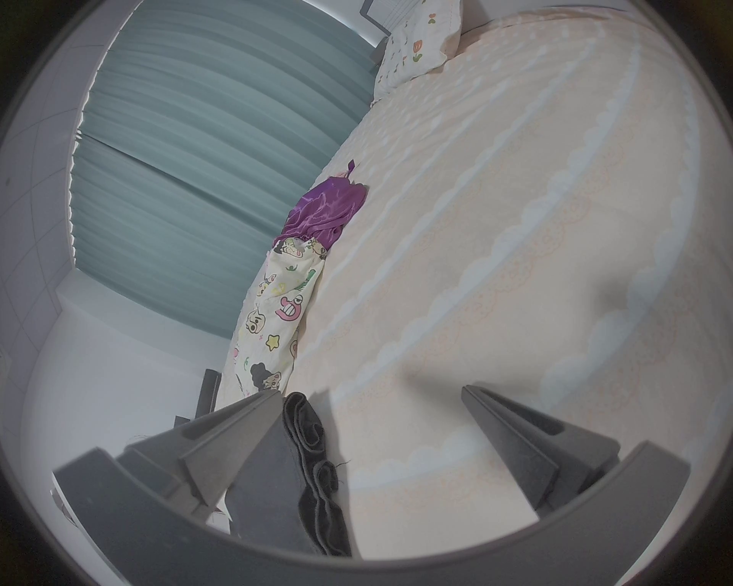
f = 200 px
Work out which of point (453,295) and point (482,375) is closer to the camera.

Point (482,375)

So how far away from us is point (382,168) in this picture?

30.5 centimetres

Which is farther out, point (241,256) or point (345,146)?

Point (241,256)

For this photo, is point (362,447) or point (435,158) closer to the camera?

Point (362,447)

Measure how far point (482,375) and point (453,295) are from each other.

5.3 centimetres

